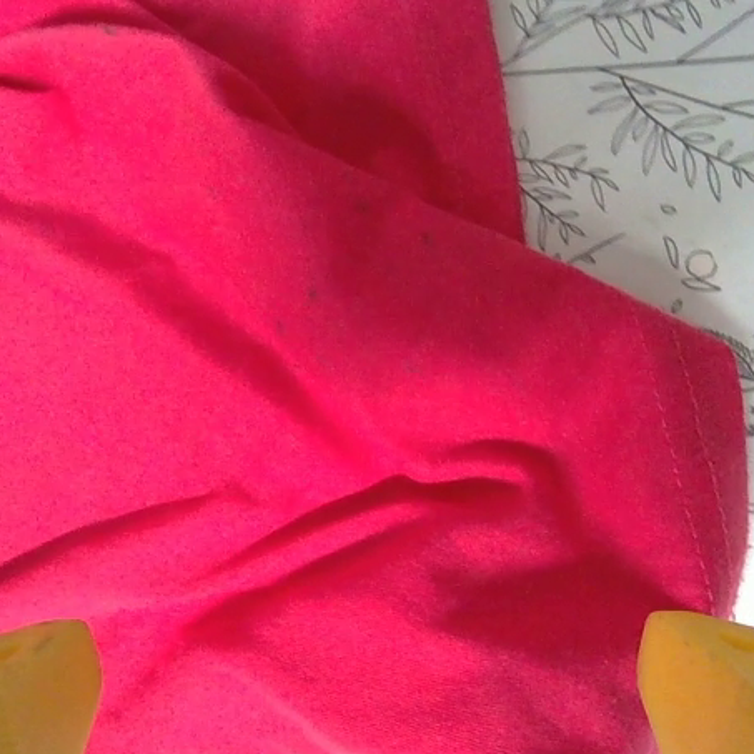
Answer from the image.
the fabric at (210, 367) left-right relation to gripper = Left.
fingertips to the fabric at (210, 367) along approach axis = 99 mm.
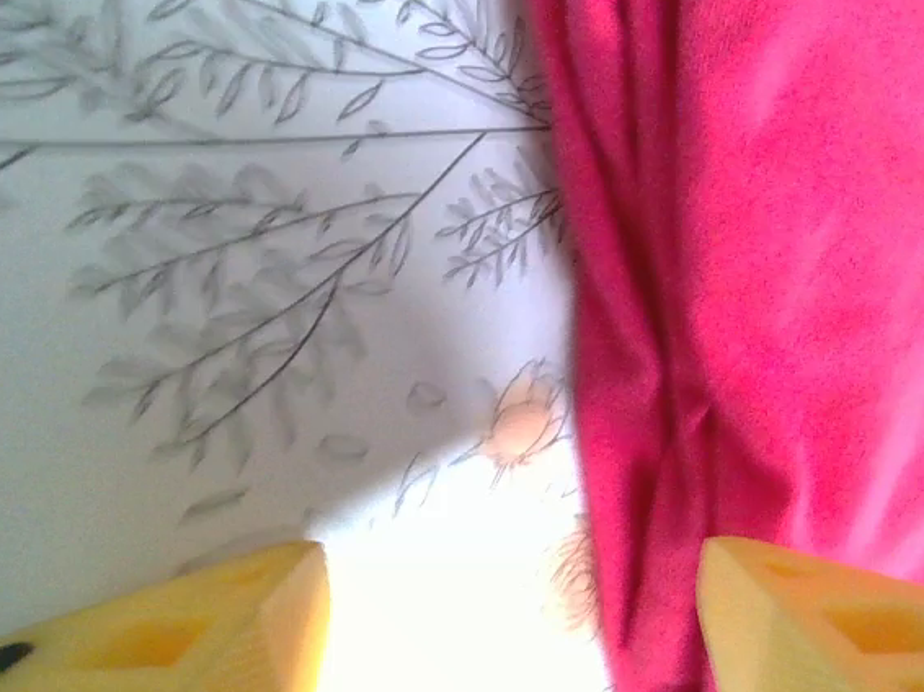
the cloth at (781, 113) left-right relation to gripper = Right.
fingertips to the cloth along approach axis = 46 mm.
